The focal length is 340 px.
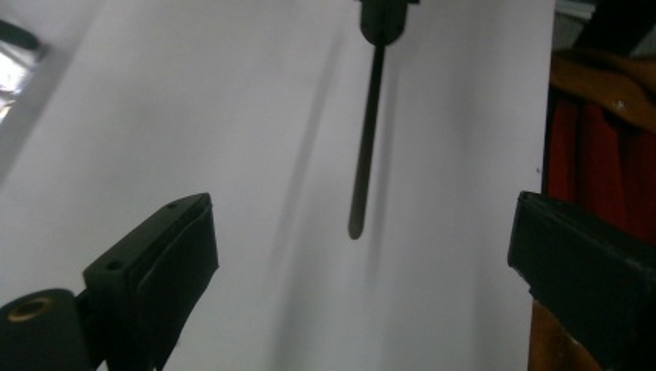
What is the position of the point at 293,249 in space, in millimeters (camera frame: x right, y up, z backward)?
(-18, -33, -175)

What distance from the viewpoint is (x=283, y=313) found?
16.4 centimetres

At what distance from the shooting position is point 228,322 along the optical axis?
0.162 metres

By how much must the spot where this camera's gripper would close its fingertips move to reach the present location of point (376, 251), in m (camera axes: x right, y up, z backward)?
(0.016, -0.027, -0.062)

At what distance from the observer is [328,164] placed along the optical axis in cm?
19.1

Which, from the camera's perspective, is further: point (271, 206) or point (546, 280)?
point (271, 206)

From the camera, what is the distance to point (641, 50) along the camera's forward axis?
0.385 meters

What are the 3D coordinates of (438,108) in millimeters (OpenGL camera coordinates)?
(67, 47, -203)

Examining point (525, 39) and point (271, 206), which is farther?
point (525, 39)

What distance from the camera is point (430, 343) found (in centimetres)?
16.1

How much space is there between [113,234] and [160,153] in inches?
1.94

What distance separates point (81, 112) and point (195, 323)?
143mm

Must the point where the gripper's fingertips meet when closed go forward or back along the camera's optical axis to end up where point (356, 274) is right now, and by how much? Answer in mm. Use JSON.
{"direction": "forward", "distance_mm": 58}

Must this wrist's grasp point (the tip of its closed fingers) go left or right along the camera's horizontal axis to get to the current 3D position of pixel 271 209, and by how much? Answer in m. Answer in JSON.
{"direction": "left", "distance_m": 0.040}

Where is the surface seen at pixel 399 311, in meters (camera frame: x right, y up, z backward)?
(0.035, -0.062, -0.166)

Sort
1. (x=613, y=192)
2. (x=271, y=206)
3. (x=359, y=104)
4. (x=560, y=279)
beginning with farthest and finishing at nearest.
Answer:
(x=613, y=192)
(x=359, y=104)
(x=271, y=206)
(x=560, y=279)

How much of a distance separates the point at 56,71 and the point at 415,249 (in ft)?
0.791

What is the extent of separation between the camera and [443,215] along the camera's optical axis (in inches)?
7.19

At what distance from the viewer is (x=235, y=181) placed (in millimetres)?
186

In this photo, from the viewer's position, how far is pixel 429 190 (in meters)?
0.187

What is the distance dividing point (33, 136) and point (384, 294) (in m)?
0.217

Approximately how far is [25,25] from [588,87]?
416 millimetres

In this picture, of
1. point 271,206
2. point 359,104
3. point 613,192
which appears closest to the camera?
point 271,206

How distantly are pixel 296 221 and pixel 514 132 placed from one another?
139 millimetres

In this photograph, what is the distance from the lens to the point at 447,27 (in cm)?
22.5

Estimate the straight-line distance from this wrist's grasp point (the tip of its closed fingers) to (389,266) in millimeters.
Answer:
72

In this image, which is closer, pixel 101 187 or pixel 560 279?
pixel 560 279
